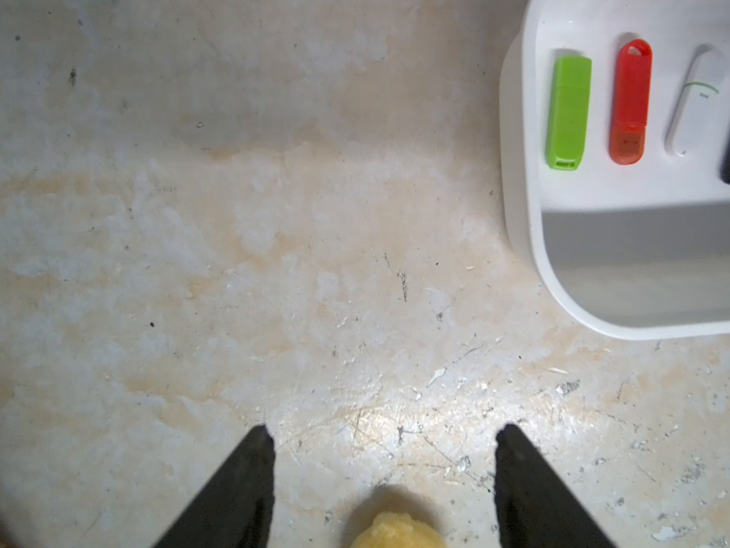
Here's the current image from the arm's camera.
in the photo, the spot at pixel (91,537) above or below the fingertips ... below
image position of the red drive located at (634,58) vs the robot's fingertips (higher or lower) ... higher
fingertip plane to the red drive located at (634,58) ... 16.9 cm
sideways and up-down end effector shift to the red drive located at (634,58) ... right by 13.2 cm, up by 6.6 cm
